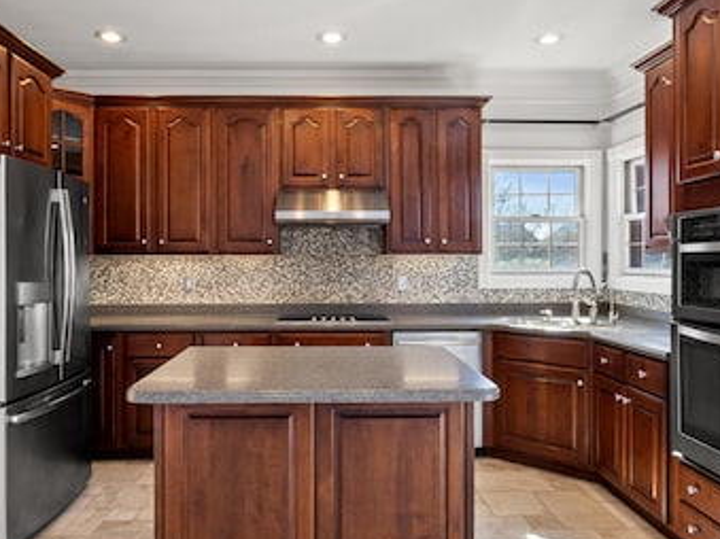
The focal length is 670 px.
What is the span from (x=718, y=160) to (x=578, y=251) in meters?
2.61

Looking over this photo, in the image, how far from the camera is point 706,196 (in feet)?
9.43

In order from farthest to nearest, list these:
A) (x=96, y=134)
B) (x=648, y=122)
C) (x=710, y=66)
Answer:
(x=96, y=134) → (x=648, y=122) → (x=710, y=66)

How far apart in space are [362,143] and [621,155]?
1915mm

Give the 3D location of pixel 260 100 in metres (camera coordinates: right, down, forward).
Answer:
(-0.71, -1.19, 4.70)

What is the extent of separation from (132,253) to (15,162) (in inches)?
67.4

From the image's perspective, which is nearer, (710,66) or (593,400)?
(710,66)

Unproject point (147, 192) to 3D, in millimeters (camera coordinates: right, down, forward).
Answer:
(-1504, -550, 4702)

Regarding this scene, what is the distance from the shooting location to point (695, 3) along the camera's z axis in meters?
2.83

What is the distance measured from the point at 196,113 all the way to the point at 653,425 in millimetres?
3463

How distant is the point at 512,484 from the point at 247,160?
2753 millimetres

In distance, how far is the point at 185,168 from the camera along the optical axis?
471 cm

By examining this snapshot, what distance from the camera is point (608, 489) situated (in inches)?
158

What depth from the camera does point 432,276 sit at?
517cm

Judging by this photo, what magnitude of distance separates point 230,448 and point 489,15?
282 centimetres

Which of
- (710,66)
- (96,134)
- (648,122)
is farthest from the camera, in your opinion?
(96,134)

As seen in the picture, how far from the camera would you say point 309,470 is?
8.04 ft

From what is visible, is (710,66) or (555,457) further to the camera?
(555,457)

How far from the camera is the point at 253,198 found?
4.74 m

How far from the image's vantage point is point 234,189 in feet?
15.5

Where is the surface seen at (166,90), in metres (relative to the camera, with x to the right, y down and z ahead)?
(-1.43, -1.33, 4.90)

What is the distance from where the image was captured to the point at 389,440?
2.47 metres

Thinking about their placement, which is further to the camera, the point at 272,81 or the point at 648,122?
the point at 272,81
